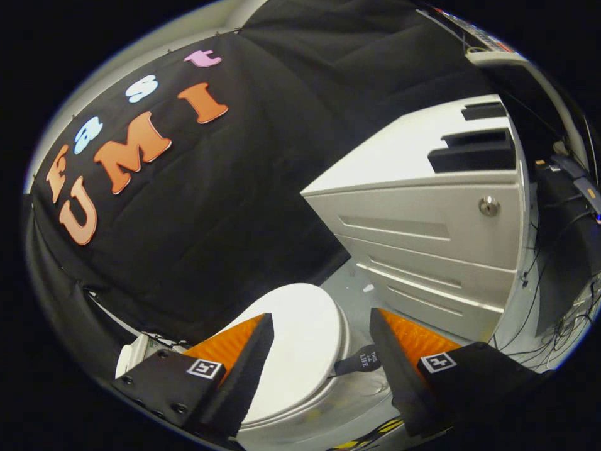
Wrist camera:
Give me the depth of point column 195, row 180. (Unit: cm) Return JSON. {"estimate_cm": 88.1}
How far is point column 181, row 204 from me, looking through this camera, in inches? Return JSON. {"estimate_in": 34.6}
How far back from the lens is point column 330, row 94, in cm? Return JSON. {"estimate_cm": 90.3}
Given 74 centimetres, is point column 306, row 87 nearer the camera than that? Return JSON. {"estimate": false}
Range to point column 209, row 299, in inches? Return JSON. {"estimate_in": 41.0}
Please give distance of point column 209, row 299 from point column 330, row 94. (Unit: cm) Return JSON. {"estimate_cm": 148.1}
